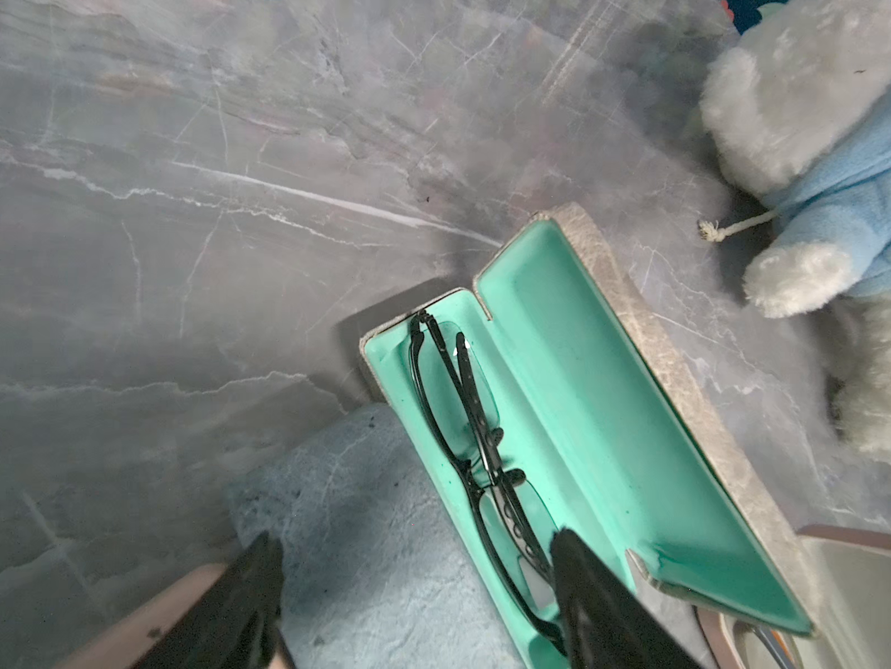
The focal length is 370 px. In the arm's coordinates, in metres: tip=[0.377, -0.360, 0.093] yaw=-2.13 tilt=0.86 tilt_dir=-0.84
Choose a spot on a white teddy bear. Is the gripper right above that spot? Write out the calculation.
White teddy bear: pixel (833, 96)
Where the gripper would land: (394, 526)
Offset right in the picture ≈ 0.251 m
Offset up in the picture ≈ 0.217 m
Picture right, in the arm's axes = (cos(yaw), sin(yaw)) = (cos(-2.13), sin(-2.13)) = (-0.531, -0.848)
Picture up, in the arm's axes = (-sin(yaw), cos(yaw)) = (0.848, -0.531)
Move = offset right · picture right + offset up · picture up = 0.251 · (-0.531, -0.848) + 0.217 · (0.848, -0.531) = (0.051, -0.328) m
Target = tip + move = (0.377, -0.360) + (0.051, -0.328) = (0.428, -0.688) m
Length of the move = √(0.051² + (-0.328)²) = 0.332 m
Lined up (within 0.02 m)? 0.332 ≥ 0.02, so no
